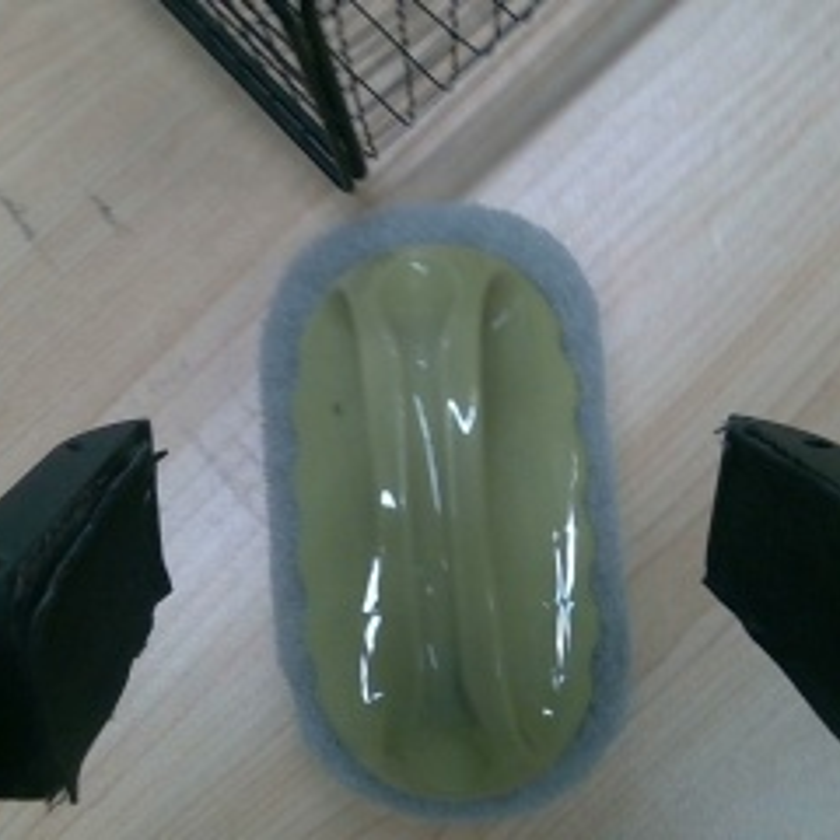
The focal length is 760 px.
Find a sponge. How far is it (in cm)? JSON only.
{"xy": [449, 593], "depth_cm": 15.2}
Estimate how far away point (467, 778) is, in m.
0.152
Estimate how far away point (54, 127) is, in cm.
22.0
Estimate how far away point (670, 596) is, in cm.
18.1
